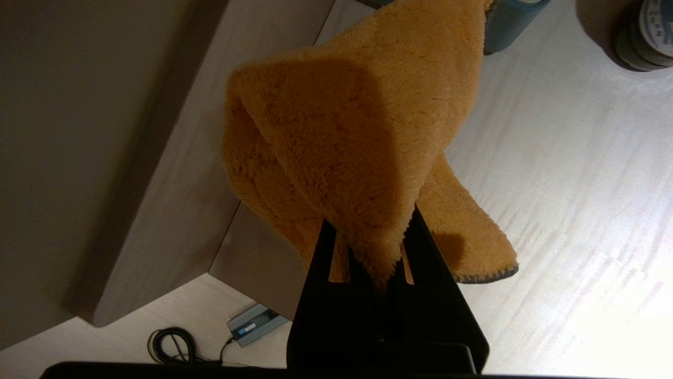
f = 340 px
**Question:** How far off is the spot at pixel (540, 235) from whoever took this picture? Measure in meters. Roughly is fine.
**Answer:** Approx. 0.32 m.

**Question:** Tell me the distance from the viewpoint to the spot at pixel (150, 173). Measure in meters. Roughly is fine.
**Answer:** Approx. 0.21 m.

**Question:** How far from the camera would you say the spot at pixel (549, 137) is? Measure in meters. Roughly is fine.
**Answer:** Approx. 0.32 m.

**Question:** From the camera, how far is the spot at pixel (555, 353)? Measure in meters. Roughly is fine.
**Answer:** Approx. 0.32 m.

**Question:** Is it the spot at pixel (174, 139) or the spot at pixel (523, 176) that's closer to the camera?
**Answer:** The spot at pixel (174, 139).

**Question:** Compute the depth of the spot at pixel (221, 211) in camera coordinates. Measure in meters. Roughly is fine.
**Answer:** Approx. 0.33 m.

